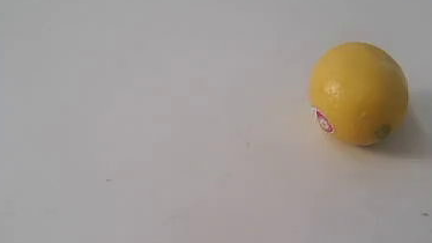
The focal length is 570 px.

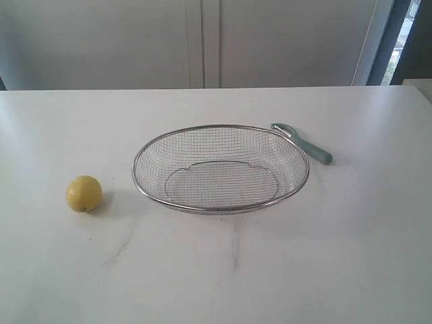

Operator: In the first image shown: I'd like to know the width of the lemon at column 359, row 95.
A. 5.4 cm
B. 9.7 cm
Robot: A
